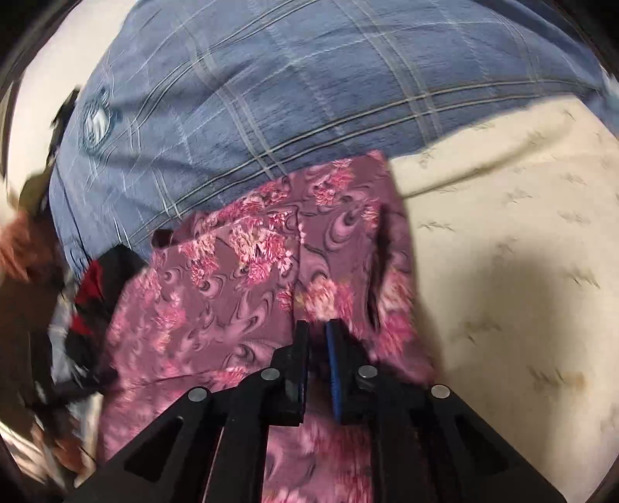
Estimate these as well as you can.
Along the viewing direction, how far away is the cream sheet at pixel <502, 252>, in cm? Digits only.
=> 10.0
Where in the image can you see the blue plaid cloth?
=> <289, 97>
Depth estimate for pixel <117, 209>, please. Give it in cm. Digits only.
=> 27.4
